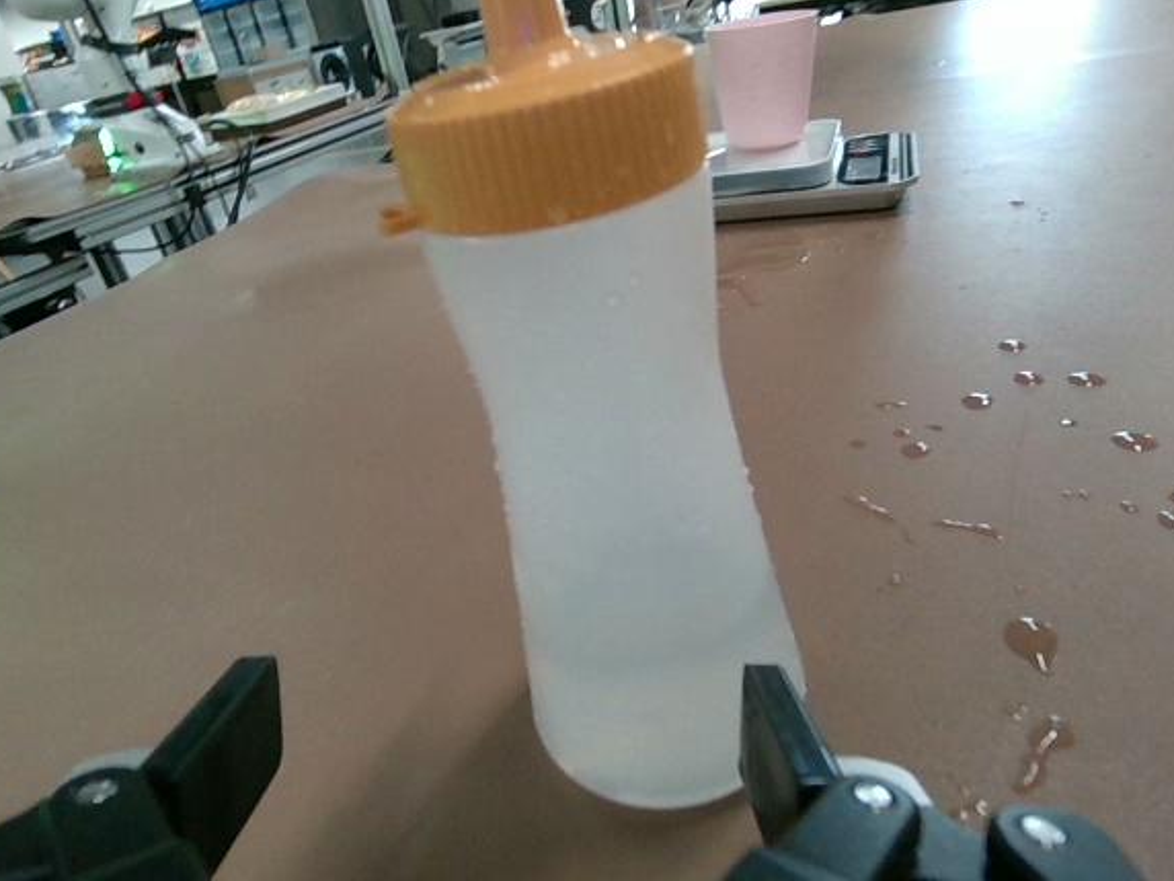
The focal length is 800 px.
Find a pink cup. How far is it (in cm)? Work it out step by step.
Pixel: (762, 54)
Edges: (760, 16), (779, 146)
Size in the image = √((779 − 760)² + (146 − 16)²) = 131 px
Actual size ≈ 8.8 cm
Distance = focal length × actual size / size in the image = 800 × 8.8 / 131 = 53.7 cm
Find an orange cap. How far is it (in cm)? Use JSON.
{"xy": [567, 130], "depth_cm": 11.2}
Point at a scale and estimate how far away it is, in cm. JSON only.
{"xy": [826, 173], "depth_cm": 52.3}
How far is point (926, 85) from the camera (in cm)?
84.8
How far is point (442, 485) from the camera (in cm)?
32.5
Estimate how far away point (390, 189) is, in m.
0.88
